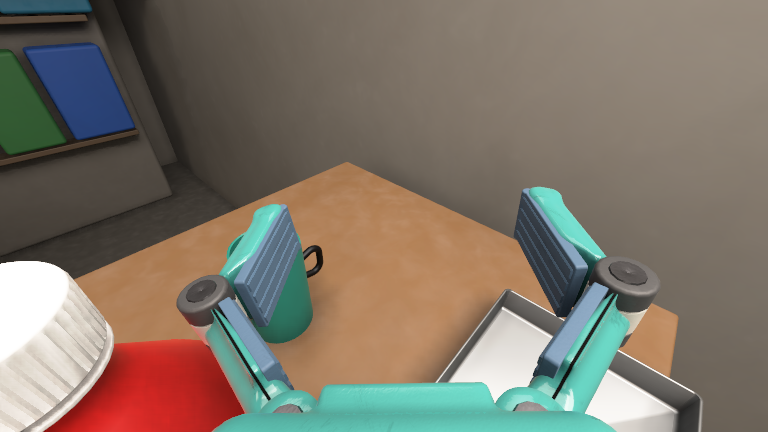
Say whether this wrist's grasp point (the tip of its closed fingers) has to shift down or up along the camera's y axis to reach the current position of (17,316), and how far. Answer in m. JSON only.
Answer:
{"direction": "down", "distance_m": 0.019}

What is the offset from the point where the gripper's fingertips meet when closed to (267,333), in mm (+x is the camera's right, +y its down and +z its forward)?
(-131, 122, 192)

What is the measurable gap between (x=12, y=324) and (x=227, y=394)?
0.214 ft

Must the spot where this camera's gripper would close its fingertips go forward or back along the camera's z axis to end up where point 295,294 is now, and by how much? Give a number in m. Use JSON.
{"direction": "forward", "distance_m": 0.177}

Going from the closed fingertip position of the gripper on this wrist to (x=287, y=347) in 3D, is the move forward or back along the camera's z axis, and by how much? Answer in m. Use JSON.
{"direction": "forward", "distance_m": 0.199}

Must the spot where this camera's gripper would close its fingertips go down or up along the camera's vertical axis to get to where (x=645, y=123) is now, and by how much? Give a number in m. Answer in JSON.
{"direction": "up", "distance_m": 0.132}

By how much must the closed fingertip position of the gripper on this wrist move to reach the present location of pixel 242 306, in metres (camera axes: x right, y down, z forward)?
(-0.056, 0.030, -0.030)

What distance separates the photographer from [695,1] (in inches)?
14.40

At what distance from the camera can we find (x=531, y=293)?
403mm

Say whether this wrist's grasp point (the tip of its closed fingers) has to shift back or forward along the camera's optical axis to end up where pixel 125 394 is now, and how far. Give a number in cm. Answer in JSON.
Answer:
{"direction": "back", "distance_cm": 5.3}

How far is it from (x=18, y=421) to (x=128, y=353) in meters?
0.032

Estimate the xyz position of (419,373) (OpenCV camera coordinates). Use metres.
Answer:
(0.036, 0.159, 0.316)

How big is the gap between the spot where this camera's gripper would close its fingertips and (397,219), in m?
0.390

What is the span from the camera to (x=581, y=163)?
0.520 metres

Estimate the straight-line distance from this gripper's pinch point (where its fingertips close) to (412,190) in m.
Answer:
0.684

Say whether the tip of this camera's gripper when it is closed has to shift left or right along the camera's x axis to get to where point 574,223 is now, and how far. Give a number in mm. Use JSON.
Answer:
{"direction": "right", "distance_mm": 56}

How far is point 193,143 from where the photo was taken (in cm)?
191.3

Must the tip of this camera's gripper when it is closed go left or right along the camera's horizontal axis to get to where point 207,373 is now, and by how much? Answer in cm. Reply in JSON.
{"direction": "left", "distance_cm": 6.9}

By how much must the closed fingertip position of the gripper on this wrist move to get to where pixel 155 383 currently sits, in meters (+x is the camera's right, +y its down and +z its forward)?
(-0.075, 0.048, -0.045)
